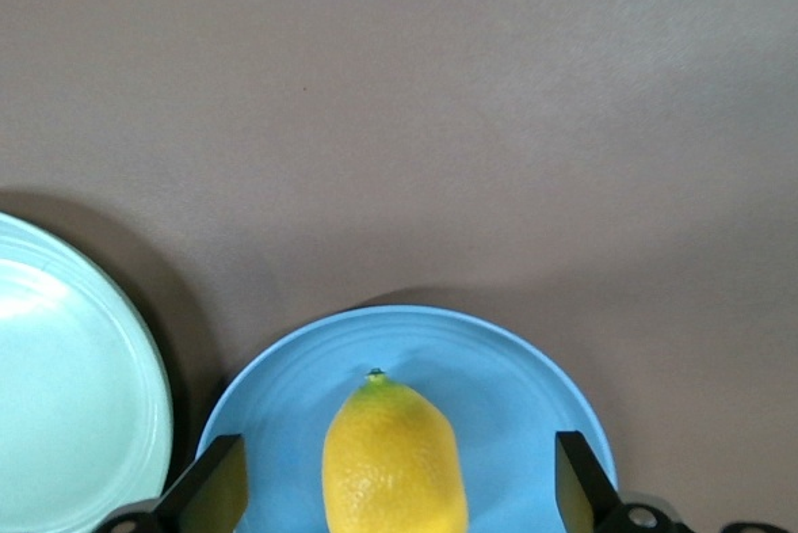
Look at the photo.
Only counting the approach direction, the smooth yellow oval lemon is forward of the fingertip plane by 2.8 cm.
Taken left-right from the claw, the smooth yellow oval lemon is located 0.5 cm to the left.
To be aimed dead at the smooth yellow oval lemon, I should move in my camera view down.
